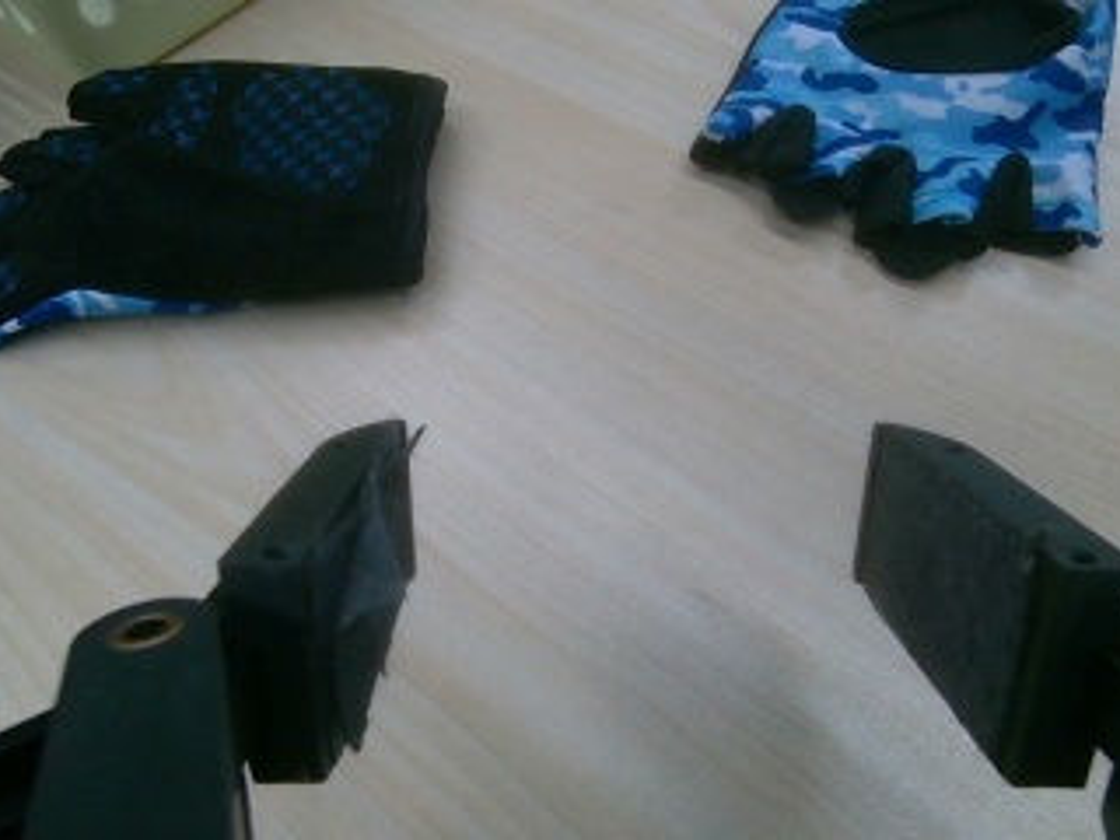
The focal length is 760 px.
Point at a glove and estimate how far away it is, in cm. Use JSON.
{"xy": [908, 113], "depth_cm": 17.9}
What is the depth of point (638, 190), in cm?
19.0
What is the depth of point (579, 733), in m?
0.13
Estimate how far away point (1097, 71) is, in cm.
17.7
